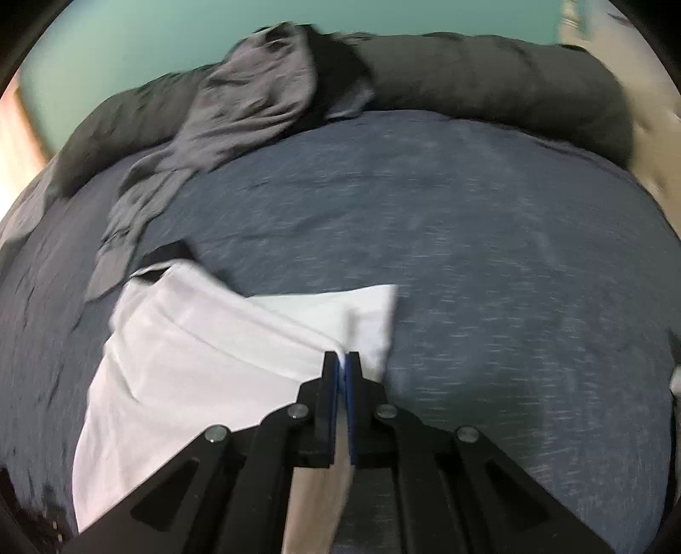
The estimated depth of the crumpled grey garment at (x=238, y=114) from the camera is 38cm.
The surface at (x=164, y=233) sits 27cm from the camera.
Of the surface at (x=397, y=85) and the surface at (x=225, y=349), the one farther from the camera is the surface at (x=397, y=85).
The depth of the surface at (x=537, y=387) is 14cm.
